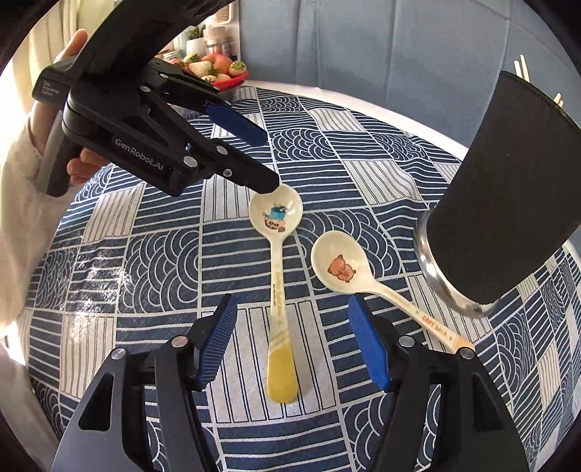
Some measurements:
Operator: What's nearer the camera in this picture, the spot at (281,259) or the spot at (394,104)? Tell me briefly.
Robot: The spot at (281,259).
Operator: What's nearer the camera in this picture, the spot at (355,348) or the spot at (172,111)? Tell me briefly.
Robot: The spot at (172,111).
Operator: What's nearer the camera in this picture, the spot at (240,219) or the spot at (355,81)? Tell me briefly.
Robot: The spot at (240,219).
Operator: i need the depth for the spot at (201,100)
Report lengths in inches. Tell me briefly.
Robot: It's 5.4 inches away.
